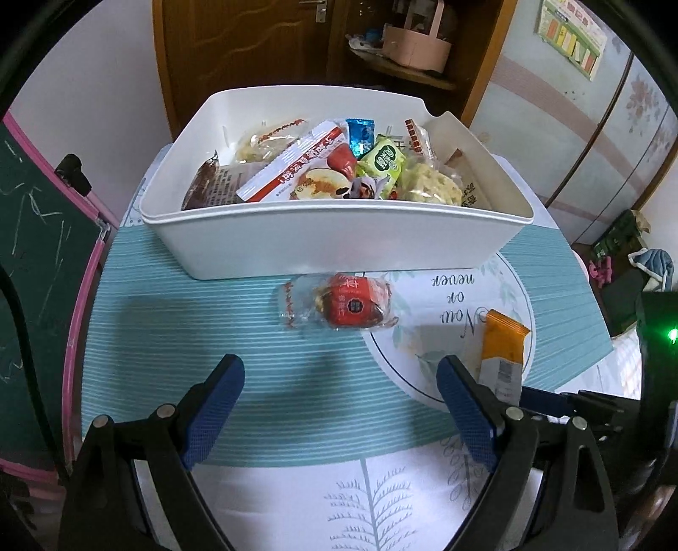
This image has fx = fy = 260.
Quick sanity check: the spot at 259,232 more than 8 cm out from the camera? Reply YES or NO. YES
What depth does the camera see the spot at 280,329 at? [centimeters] 19.2 cm
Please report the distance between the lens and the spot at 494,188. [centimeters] 22.0 cm
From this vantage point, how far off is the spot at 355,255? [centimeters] 19.5 cm
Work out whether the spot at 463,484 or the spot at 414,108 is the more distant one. the spot at 414,108
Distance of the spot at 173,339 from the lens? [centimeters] 17.5 cm
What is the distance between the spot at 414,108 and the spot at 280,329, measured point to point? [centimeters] 33.8 cm
